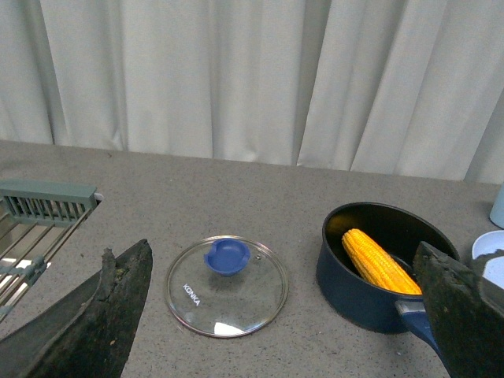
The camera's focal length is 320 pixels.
How much should the hand move up or down, in its own frame, to line up with the corn, in centimetres? Answer in JSON. Positive means up.
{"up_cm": -21.1}
Where does the corn sit laterally compared with the fingertips, in centimetres? Answer in JSON. Use signs: + is right.
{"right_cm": 14.9}
If the hand keeps moving straight where it points, how far until the fingertips are level with the corn, in centimetres? Answer in JSON.
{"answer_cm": 22.8}
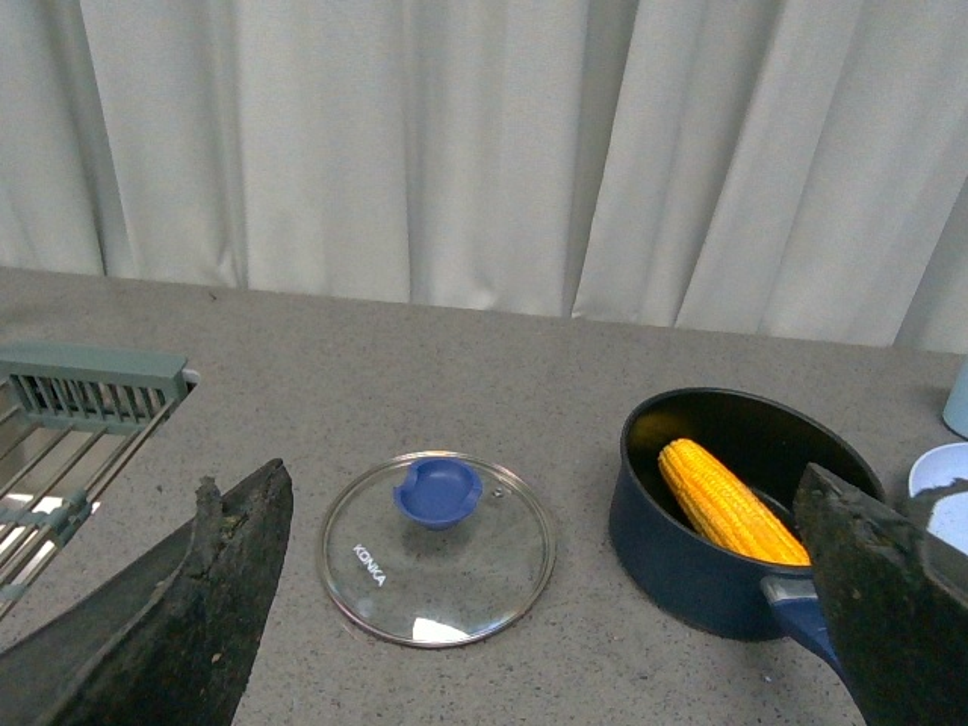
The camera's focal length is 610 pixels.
How much should the hand move up or down, in its own frame, to line up with the corn, in centimetres? Answer in JSON. Use signs: + is up.
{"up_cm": -20.9}
Where does the corn sit laterally compared with the fingertips, in centimetres? Answer in JSON. Count right as positive.
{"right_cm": 14.9}
If the hand keeps moving straight where it points, how far until the fingertips are level with the corn, in centimetres? Answer in JSON.
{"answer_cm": 22.9}
